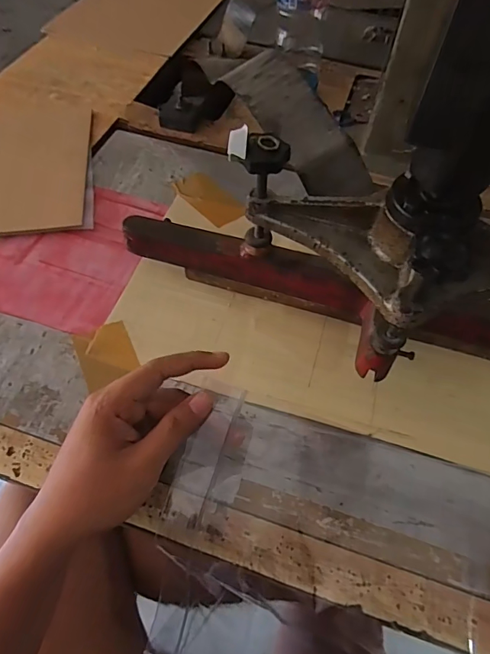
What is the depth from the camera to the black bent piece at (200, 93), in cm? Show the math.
Edge pixels: (196, 63), (162, 127)
Physical span parallel to the image plane ≈ 9.8 cm
Span in the image = √((196 − 162)² + (127 − 63)²) = 72 px
Focal length ≈ 430 px
Distance from the camera = focal length × physical span ÷ span in the image = 430 × 9.8 ÷ 72 = 58.5 cm
